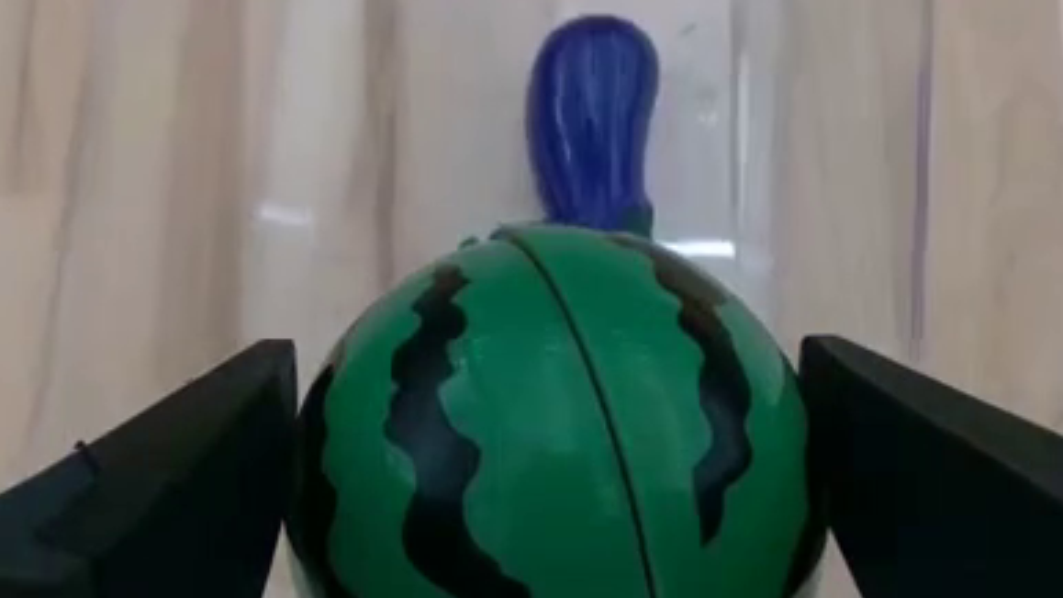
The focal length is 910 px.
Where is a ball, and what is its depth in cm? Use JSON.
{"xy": [557, 524], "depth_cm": 7.7}
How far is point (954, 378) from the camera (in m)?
0.206
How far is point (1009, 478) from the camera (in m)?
0.070
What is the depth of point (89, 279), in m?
0.235
